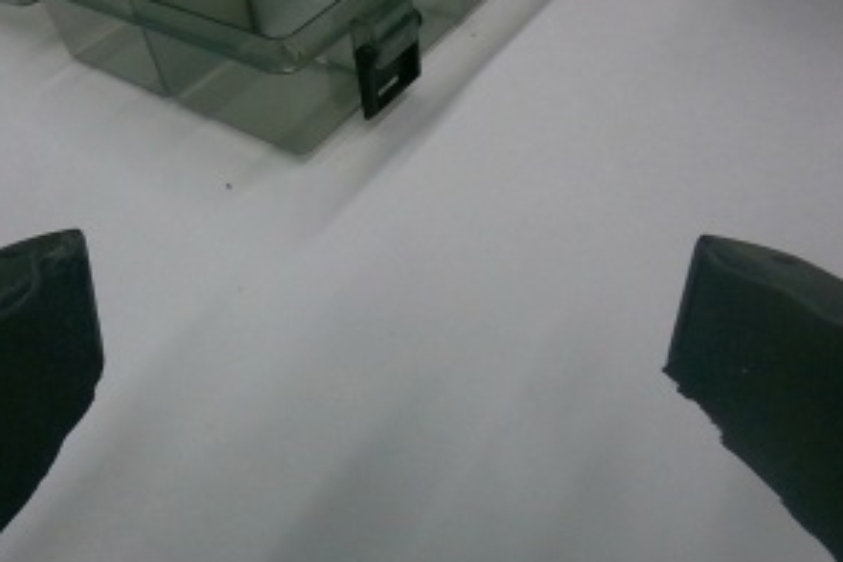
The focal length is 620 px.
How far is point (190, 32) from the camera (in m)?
0.181
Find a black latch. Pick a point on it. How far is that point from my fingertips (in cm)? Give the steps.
Where the fingertips would meet: at (397, 319), depth ≈ 11.2 cm
Black latch: at (385, 30), depth ≈ 18.2 cm
Forward = object depth - fingertip depth = 18.2 - 11.2 = 7.0 cm
Right of the fingertips ≈ 0.3 cm
Down from the fingertips ≈ -8.1 cm
Total distance = sqrt(forward^2 + right^2 + down^2) = sqrt(7.0^2 + 0.3^2 + (-8.1)^2) = 10.7 cm
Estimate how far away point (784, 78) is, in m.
0.199
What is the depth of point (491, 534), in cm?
12.2
